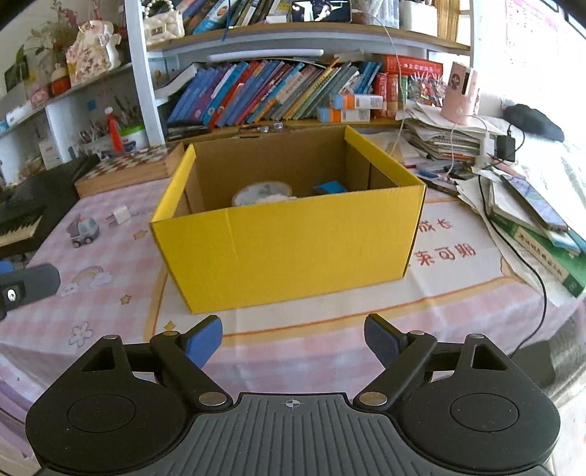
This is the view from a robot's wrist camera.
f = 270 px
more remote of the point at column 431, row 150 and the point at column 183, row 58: The point at column 183, row 58.
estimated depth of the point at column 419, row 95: 25 inches.
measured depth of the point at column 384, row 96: 27 inches.
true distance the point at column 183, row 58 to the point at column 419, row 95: 30 inches.
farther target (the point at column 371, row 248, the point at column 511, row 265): The point at column 511, row 265.
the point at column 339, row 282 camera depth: 11 inches.
